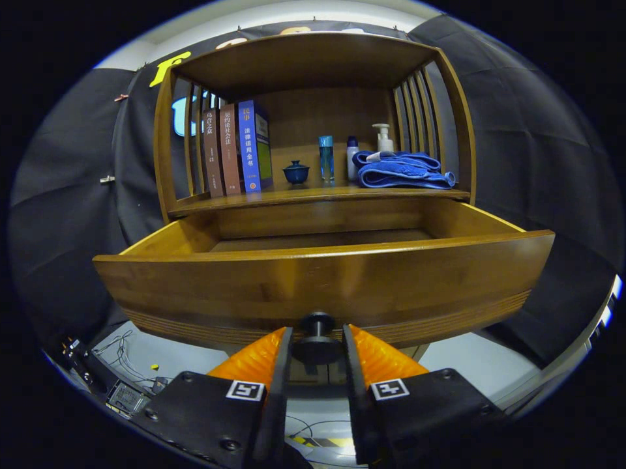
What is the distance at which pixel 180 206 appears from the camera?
34.7 cm

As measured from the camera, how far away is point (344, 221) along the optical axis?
389 mm

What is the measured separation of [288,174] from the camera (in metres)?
0.56

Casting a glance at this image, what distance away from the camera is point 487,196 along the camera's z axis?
733 mm

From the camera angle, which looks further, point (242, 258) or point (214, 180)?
point (214, 180)

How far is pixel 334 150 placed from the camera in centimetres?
61.1

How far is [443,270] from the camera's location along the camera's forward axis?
0.435ft

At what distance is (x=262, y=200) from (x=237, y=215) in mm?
100

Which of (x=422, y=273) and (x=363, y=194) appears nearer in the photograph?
(x=422, y=273)

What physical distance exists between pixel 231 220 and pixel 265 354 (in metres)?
0.35

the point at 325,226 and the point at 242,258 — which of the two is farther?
the point at 325,226

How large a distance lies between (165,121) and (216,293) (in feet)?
1.23

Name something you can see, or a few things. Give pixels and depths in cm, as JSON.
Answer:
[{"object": "blue cap", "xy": [352, 142], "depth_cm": 55.0}, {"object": "white pump bottle", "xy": [383, 137], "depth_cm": 49.8}, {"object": "counter", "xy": [314, 195], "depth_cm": 32.0}, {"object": "dark round knob", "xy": [318, 324], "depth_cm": 13.8}, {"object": "drawer", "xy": [320, 286], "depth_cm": 14.0}, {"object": "small dark blue lidded cup", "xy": [296, 172], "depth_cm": 55.1}]

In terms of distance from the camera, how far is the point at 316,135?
596 mm

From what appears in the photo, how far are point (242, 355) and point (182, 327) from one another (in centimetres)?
11.0

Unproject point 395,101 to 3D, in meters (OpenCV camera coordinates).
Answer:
(0.251, -0.480, 0.505)

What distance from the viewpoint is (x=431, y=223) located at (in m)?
0.36

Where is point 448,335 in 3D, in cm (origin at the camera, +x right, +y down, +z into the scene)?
(11.6, 9.8, 13.6)
